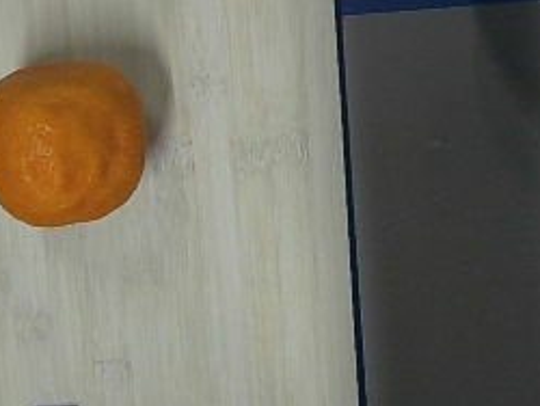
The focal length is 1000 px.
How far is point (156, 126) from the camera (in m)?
0.49
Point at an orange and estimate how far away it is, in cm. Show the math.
Location: (63, 122)
Endpoints: (64, 63), (64, 223)
Apparent size = 223 - 63 = 160 px
Physical size: about 7.1 cm
Distance = focal length * physical size / apparent size = 1000 * 7.1 / 160 = 44.4 cm
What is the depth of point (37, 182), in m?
0.43
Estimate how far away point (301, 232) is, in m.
0.50
